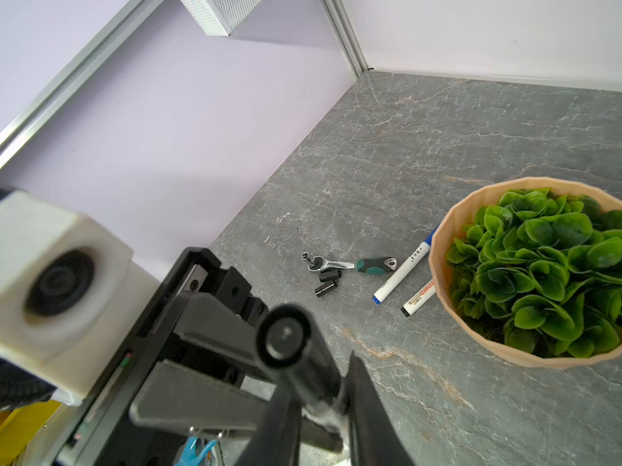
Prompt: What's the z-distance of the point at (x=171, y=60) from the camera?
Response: About 20.8 inches.

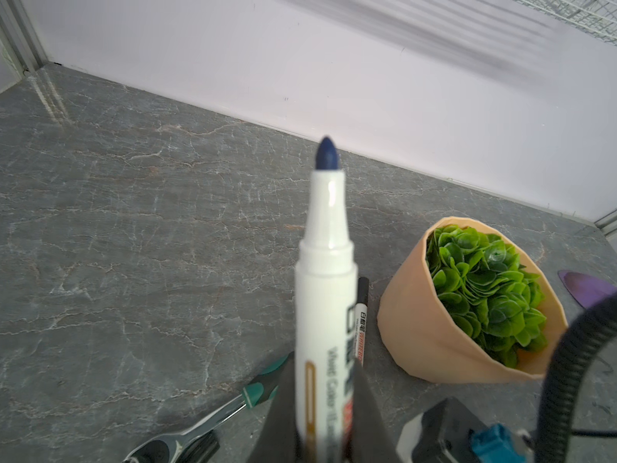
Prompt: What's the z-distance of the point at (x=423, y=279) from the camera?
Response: About 8.2 inches.

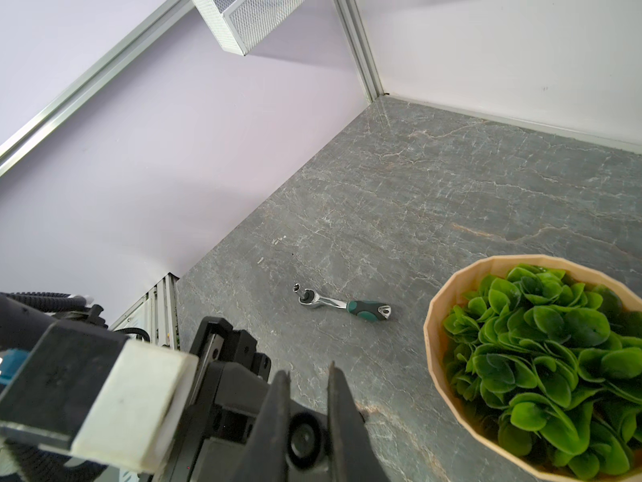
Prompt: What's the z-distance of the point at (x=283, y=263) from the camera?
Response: About 21.0 inches.

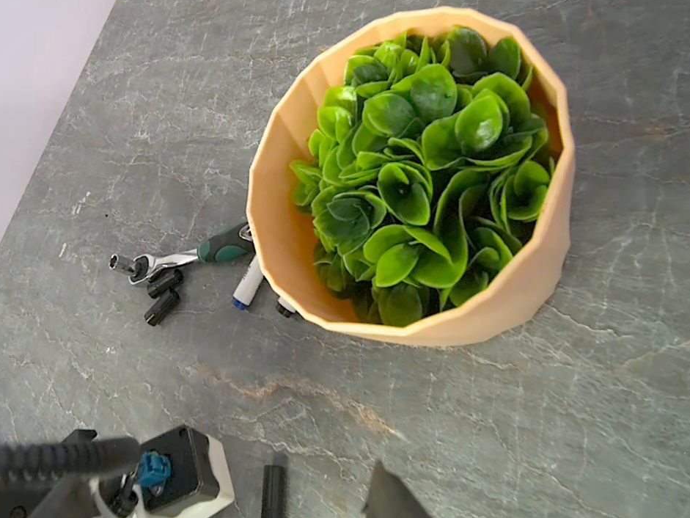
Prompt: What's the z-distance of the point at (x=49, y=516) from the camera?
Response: About 2.8 inches.

